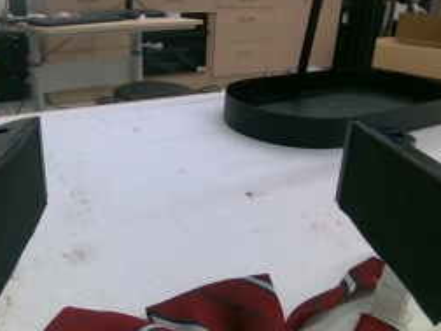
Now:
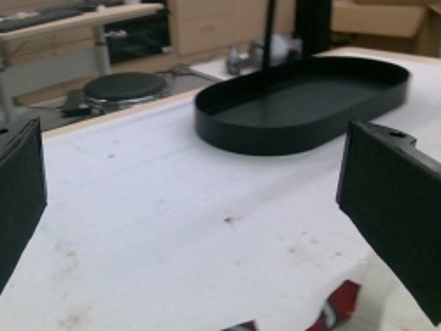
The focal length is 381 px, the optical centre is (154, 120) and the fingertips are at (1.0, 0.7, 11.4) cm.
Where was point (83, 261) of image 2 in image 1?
[95, 209]
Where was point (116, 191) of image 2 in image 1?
[137, 158]
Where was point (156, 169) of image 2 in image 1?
[180, 144]
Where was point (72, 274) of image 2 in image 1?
[83, 217]
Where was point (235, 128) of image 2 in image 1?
[264, 115]
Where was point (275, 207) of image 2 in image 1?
[300, 189]
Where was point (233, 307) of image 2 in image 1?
[246, 266]
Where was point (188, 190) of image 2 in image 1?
[210, 165]
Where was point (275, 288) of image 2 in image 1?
[293, 255]
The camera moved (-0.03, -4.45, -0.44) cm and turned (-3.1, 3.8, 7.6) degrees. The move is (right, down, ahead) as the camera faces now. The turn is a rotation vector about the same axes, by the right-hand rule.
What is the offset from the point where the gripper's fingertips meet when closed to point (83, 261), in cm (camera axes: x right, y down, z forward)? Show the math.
Match in image 1: (95, 209)
Lens distortion: small
With the camera's turn undone = (95, 209) rotated by (3.1, -3.8, -7.6) degrees = (81, 197)
Parallax in y = 197 − 261 = -64 px
Pixels from centre = 197 − 120 = 77 px
Depth = (focal length × move down − pixels from centre × move ahead) ÷ parallax = (381 × (-4.45) − 77 × (-0.44)) ÷ (-64) = (-1695.45 − (-33.88)) ÷ (-64) = -1661.57 ÷ (-64) = 26.0 cm
Right of the camera = (x − centre x) × depth ÷ focal length = (83 − 154) × 26.0 ÷ 381 = -4.8 cm
Down from the camera = (y − centre y) × depth ÷ focal length = (261 − 120) × 26.0 ÷ 381 = 9.6 cm
Offset = (right, down, depth) − fingertips = (-4.8, 9.6, 26.0) − (1.0, 0.7, 11.4) = (-5.8, 8.9, 14.6) cm
Is that point where the fingertips would close? no
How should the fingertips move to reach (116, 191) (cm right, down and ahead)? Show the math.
Match in image 1: (137, 158)
Lens distortion: small
With the camera's turn undone = (137, 158) rotated by (3.1, -3.8, -7.6) degrees = (116, 141)
Parallax in y = 141 − 191 = -50 px
Pixels from centre = 141 − 120 = 21 px
Depth = (focal length × move down − pixels from centre × move ahead) ÷ parallax = (381 × (-4.45) − 21 × (-0.44)) ÷ (-50) = (-1695.45 − (-9.24)) ÷ (-50) = -1686.21 ÷ (-50) = 33.7 cm
Right of the camera = (x − centre x) × depth ÷ focal length = (116 − 154) × 33.7 ÷ 381 = -3.4 cm
Down from the camera = (y − centre y) × depth ÷ focal length = (191 − 120) × 33.7 ÷ 381 = 6.3 cm
Offset = (right, down, depth) − fingertips = (-3.4, 6.3, 33.7) − (1.0, 0.7, 11.4) = (-4.4, 5.6, 22.3) cm
Is that point where the fingertips would close? no
